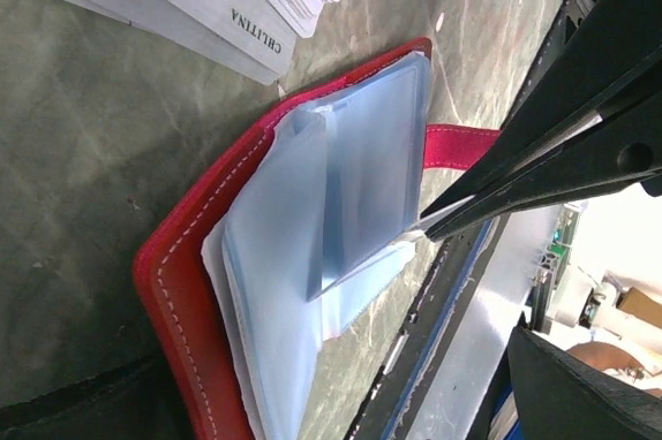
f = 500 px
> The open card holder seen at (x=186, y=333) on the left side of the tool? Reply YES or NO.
YES
